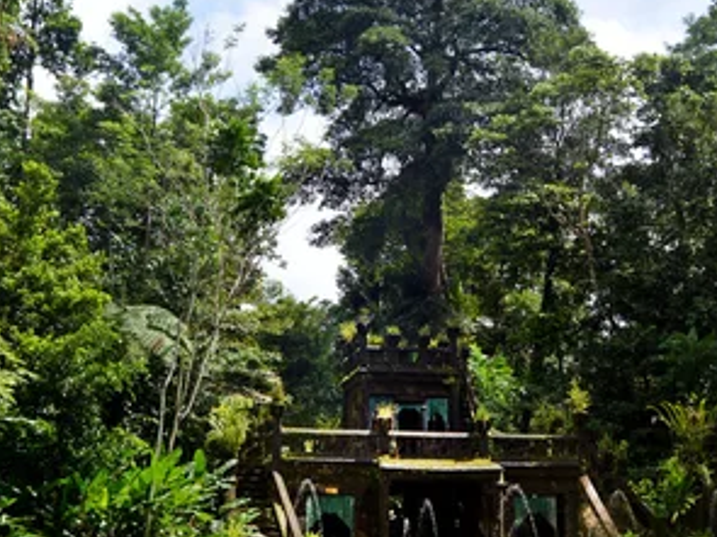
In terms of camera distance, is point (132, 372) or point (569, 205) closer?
point (132, 372)

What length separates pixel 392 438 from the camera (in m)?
22.5

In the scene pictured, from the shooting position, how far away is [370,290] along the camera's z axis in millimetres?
43322

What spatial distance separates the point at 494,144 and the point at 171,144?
1297 centimetres

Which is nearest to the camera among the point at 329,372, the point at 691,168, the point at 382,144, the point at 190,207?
the point at 190,207

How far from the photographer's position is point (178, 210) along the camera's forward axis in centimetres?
2525

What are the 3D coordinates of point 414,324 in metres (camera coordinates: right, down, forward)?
(2.05, 2.02, 36.46)

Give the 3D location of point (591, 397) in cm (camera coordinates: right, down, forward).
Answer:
(649, 357, 2773)

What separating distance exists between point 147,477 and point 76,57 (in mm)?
24390

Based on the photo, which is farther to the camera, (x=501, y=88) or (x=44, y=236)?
(x=501, y=88)

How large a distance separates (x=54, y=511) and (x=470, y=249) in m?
23.9

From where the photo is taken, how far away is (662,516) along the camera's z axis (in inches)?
873

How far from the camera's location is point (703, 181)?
29.2m

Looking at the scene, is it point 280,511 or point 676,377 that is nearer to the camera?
point 280,511

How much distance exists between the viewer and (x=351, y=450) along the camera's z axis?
72.5 feet

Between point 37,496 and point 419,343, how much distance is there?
1707 cm

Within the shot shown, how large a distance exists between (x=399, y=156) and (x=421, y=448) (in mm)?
17836

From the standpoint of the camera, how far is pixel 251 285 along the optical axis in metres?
26.6

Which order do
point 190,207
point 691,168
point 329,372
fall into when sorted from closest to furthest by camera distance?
point 190,207 → point 691,168 → point 329,372

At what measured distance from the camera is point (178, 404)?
1812 cm

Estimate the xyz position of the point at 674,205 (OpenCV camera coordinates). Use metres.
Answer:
(9.34, -1.87, 29.20)

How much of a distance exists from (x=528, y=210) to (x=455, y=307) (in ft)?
19.6

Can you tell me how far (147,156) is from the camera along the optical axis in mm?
27943
